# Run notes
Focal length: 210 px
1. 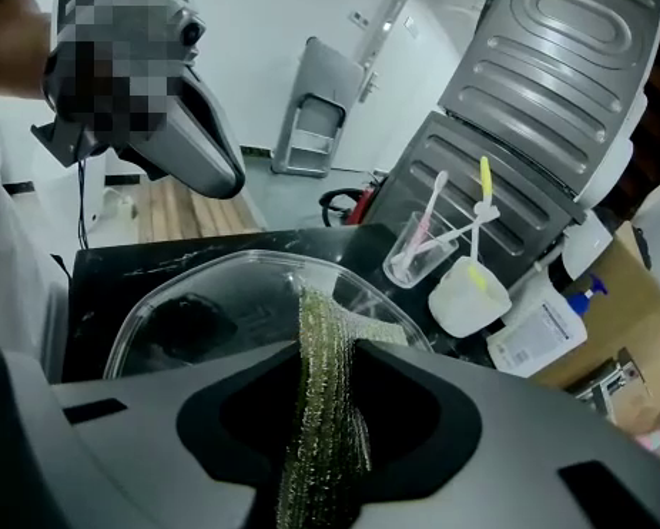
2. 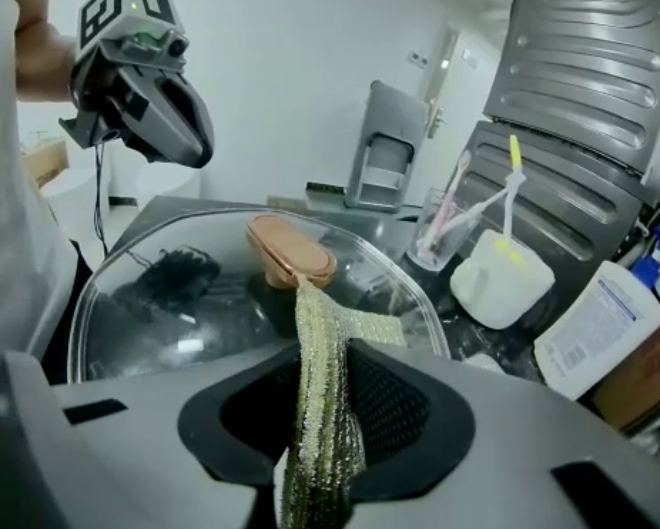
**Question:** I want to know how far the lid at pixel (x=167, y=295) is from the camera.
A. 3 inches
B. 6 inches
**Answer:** B

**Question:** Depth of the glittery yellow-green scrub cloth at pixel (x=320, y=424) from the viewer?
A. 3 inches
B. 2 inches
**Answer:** A

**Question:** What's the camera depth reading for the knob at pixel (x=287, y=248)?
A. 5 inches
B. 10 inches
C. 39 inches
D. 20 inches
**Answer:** A

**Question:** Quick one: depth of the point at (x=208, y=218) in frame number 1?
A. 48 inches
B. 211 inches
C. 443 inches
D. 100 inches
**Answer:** A

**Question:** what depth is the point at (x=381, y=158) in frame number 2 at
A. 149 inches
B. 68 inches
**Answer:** B

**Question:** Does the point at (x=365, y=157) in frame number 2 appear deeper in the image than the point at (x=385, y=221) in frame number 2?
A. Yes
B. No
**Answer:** A

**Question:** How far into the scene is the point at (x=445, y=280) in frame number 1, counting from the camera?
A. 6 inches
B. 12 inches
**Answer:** B

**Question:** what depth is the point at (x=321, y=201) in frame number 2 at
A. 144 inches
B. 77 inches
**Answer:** B

